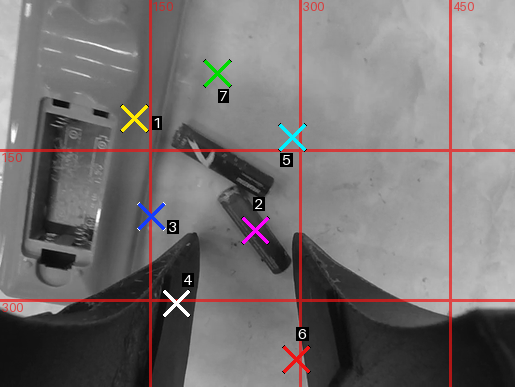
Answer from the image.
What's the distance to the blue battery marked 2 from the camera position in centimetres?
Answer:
14.5 cm
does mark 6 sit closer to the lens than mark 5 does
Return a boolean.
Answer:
false
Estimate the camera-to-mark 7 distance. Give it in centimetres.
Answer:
13.6 cm
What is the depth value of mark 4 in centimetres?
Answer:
10.0 cm
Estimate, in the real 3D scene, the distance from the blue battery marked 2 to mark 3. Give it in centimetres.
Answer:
4.4 cm
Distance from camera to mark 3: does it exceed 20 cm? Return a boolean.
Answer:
false
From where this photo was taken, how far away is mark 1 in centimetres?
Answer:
11.7 cm
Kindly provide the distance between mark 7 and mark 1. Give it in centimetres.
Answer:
3.9 cm
